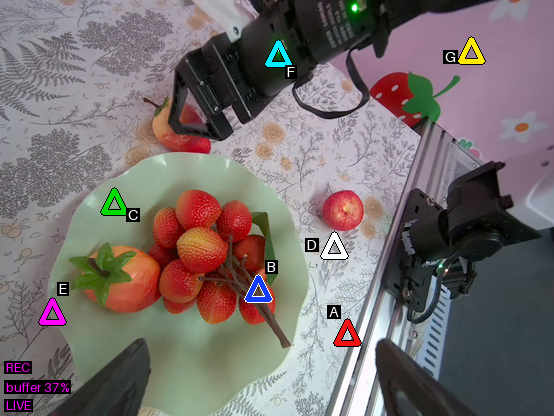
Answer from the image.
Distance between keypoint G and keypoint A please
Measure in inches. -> 20.0
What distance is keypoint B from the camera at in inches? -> 8.2
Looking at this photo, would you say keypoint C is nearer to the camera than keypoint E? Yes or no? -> no
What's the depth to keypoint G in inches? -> 17.4
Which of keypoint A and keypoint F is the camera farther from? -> keypoint A
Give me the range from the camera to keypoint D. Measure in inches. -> 13.5
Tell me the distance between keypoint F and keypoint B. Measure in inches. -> 7.2
